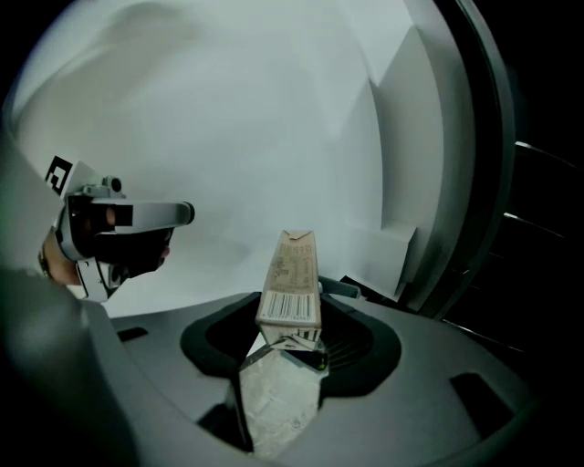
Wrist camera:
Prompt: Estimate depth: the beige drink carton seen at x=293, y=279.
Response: 0.099 m

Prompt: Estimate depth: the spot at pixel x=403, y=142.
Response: 0.299 m

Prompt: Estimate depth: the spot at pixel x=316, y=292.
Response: 0.090 m

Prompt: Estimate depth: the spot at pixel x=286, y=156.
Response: 0.322 m

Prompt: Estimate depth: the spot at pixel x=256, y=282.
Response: 0.364 m

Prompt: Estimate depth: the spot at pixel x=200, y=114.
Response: 0.189 m

